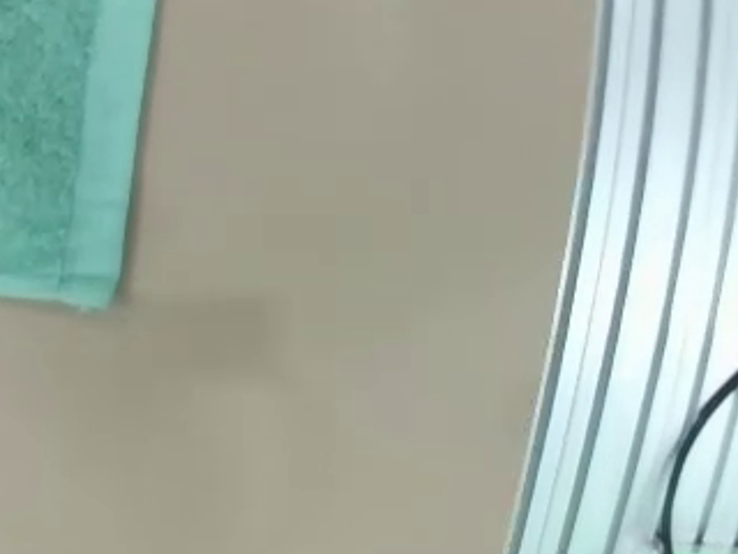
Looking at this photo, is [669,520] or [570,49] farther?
[669,520]

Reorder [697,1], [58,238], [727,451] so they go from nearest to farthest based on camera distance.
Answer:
[58,238] < [697,1] < [727,451]

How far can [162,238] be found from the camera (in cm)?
28.1

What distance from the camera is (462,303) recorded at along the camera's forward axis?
0.29 meters

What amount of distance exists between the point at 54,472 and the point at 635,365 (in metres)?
0.31

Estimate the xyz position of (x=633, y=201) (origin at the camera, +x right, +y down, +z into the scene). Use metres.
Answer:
(0.142, -0.042, 0.436)

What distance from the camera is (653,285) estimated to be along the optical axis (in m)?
0.44

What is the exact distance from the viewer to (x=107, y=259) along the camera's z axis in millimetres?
279

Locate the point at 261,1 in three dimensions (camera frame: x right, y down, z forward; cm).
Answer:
(-3.4, -9.5, 27.5)

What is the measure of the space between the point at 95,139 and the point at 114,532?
0.14 meters

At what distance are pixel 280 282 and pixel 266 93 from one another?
65mm

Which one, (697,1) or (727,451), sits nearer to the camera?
(697,1)

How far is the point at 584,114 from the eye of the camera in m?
0.29

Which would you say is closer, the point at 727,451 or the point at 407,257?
the point at 407,257

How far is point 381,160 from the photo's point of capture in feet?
0.94

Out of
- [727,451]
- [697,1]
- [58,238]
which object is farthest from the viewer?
[727,451]

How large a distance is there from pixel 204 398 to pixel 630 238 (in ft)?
0.84

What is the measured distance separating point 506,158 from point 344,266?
0.223 ft

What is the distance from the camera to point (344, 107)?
282 millimetres

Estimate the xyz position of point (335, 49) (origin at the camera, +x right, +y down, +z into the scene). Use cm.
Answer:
(-1.0, -7.8, 28.0)

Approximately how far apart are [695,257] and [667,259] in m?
0.02

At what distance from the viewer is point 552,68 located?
28.8 centimetres

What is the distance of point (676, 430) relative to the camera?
1.498ft
